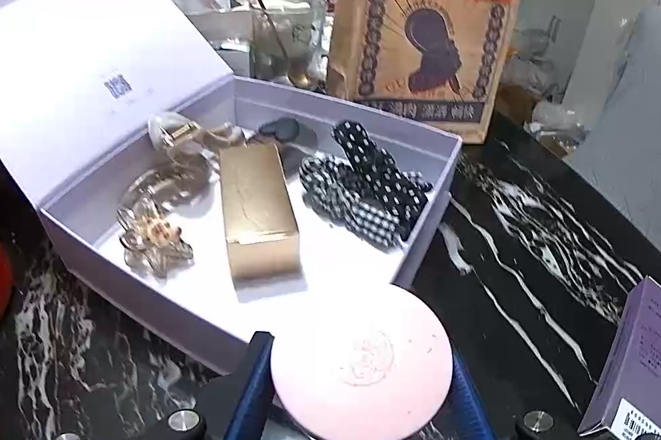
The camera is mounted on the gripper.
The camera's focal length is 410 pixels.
Hey, how wide's the gold box at pixel (256, 205)?
(1) 1.1 in
(2) 1.7 in
(3) 2.5 in
2
Depth estimate for the box lid at pixel (60, 46), please.
(1) 9.3 in
(2) 5.6 in
(3) 3.4 in
1
The round pink compact at pixel (359, 373) from the gold box at pixel (256, 205), distance?
(1) 6.8 in
(2) 4.0 in
(3) 11.4 in
(4) 19.2 in
1
